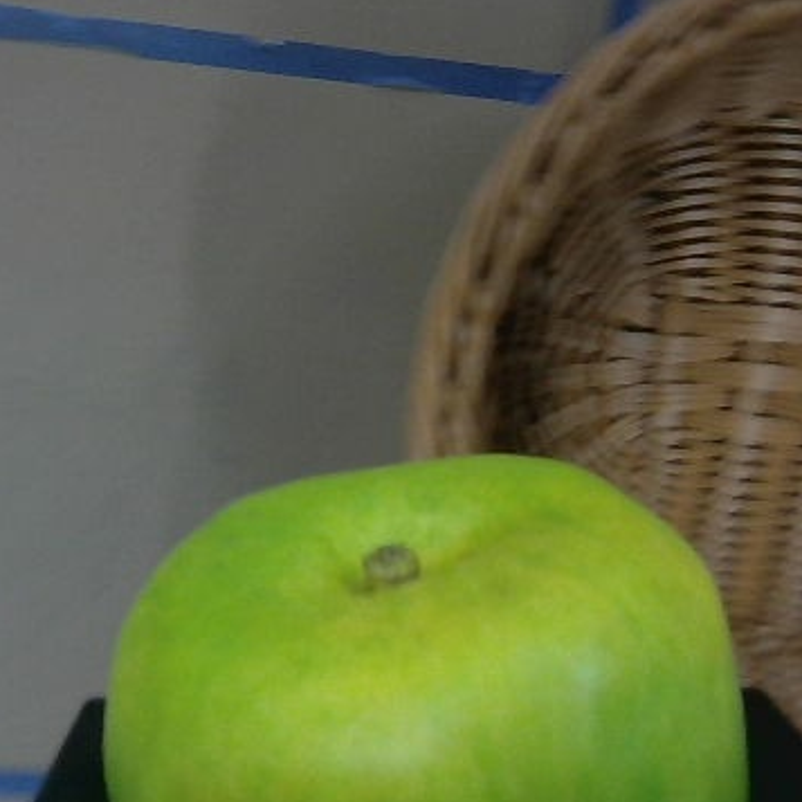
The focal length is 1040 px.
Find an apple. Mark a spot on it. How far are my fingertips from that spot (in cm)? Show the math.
Where the fingertips would meet: at (419, 729), depth ≈ 16.0 cm
Apple: at (439, 675), depth ≈ 12.0 cm
Ahead = object depth − fingertip depth = 12.0 − 16.0 = -4.0 cm
Right of the fingertips ≈ -0.1 cm
Down from the fingertips ≈ -2.1 cm
Distance = √(ahead² + right² + down²) = √((-4.0)² + (-0.1)² + (-2.1)²) = 4.5 cm
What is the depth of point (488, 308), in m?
0.26
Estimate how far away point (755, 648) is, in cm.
34.0
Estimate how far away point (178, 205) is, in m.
0.31
